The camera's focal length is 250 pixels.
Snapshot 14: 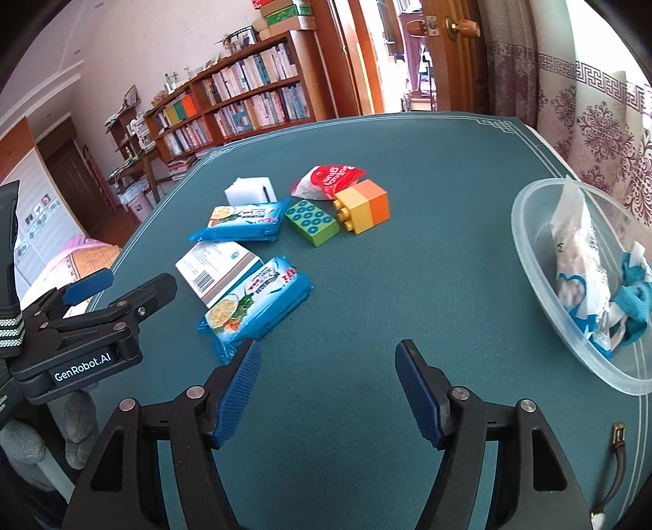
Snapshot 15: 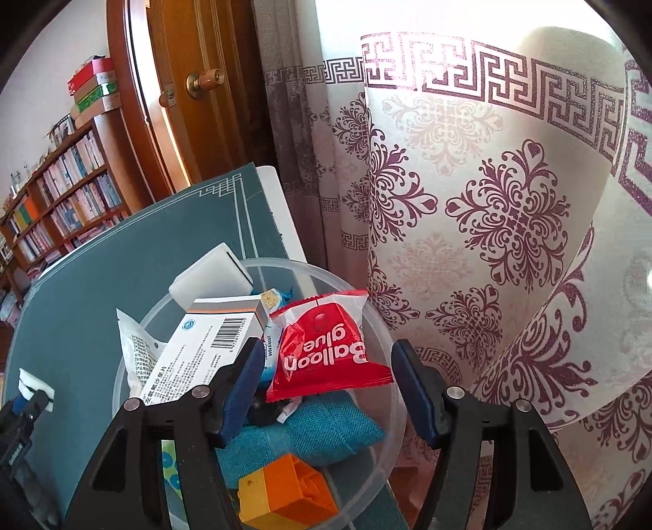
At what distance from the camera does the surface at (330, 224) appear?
789 mm.
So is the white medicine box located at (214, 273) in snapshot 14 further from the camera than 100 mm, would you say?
Yes.
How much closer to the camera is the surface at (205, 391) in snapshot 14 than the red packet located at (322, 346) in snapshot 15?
61 mm.
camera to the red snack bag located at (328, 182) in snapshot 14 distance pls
255 mm.
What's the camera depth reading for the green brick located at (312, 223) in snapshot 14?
234 mm.
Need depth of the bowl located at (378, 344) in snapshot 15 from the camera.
159 mm.
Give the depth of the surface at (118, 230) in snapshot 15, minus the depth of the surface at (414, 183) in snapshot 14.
124 mm.
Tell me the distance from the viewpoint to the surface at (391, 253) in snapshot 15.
256 mm.
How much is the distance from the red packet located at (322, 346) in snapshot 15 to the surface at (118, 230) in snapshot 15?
516 mm.
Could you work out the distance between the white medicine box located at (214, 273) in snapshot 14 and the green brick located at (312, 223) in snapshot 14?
104 mm.
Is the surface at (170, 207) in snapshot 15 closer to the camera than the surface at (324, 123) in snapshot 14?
Yes.
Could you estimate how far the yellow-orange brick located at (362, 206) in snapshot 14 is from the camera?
210 mm.
